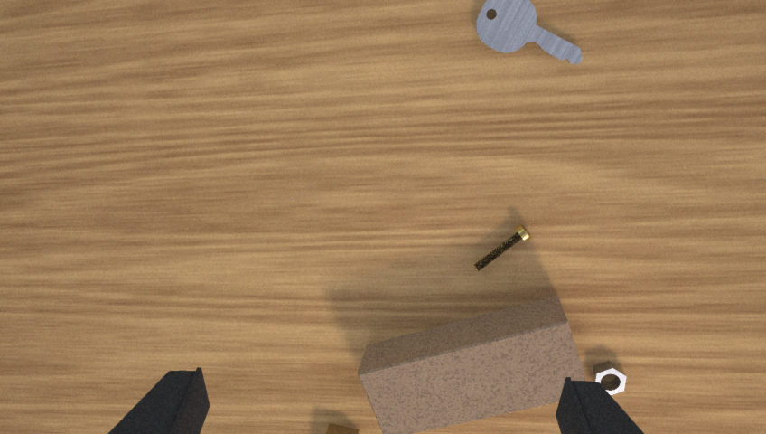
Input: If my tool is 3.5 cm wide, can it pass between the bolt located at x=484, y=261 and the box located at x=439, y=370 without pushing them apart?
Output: Nope.
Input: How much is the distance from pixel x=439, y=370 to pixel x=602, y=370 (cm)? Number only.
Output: 7.6
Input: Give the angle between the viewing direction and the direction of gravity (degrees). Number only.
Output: 19
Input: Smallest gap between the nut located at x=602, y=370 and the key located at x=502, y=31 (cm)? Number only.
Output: 13.4
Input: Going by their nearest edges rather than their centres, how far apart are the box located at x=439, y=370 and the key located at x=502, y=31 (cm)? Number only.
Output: 10.0
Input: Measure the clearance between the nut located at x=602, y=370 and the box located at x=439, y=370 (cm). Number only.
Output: 0.7
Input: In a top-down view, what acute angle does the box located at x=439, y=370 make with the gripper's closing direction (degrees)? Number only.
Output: 22
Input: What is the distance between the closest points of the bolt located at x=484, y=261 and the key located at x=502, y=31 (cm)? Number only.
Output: 6.8
